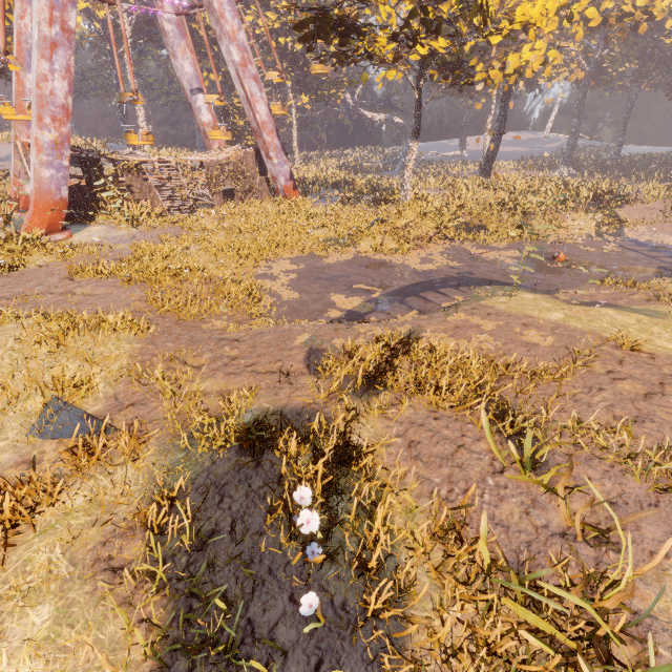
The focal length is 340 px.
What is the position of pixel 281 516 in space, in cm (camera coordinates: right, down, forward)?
(-62, 208, 387)

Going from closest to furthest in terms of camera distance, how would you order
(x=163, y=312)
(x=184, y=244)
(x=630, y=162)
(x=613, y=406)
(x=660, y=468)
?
(x=660, y=468), (x=613, y=406), (x=163, y=312), (x=184, y=244), (x=630, y=162)

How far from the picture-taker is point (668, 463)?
4.65m

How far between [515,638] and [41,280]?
1434 centimetres

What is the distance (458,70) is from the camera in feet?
61.0

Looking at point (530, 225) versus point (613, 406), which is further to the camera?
point (530, 225)

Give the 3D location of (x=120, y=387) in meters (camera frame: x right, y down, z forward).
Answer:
(-3.98, 0.96, 6.20)

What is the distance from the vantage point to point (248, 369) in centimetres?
682

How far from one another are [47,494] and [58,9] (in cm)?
2029

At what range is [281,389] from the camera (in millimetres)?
6273

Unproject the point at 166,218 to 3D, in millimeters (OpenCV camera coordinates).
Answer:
(-9282, -6408, 18391)

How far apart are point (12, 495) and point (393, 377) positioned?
5499 mm

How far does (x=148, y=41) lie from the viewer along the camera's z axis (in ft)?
151

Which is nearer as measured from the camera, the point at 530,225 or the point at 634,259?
the point at 634,259

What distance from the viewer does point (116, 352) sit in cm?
682

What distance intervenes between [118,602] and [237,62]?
25.2 m

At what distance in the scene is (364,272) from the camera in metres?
13.9

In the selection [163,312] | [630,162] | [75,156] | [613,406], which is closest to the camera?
[613,406]

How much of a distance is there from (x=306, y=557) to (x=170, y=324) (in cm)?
703

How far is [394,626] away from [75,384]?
6.12 m

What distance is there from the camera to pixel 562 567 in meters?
3.45

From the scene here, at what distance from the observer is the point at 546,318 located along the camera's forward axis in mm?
9203

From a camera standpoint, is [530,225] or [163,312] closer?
[163,312]
